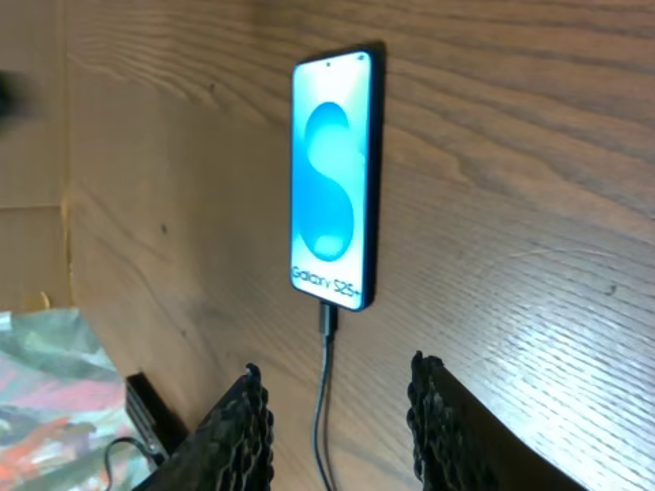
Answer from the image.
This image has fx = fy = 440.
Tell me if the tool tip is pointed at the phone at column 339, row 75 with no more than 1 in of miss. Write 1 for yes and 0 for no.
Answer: 0
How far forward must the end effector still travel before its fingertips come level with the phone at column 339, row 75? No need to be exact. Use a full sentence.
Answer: The axial distance from the jaws to the phone at column 339, row 75 is 21 cm.
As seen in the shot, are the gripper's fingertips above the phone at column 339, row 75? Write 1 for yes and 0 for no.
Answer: 0.
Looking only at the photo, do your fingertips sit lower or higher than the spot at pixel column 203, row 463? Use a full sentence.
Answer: In the photo, the fingertips appear higher than the spot at pixel column 203, row 463.
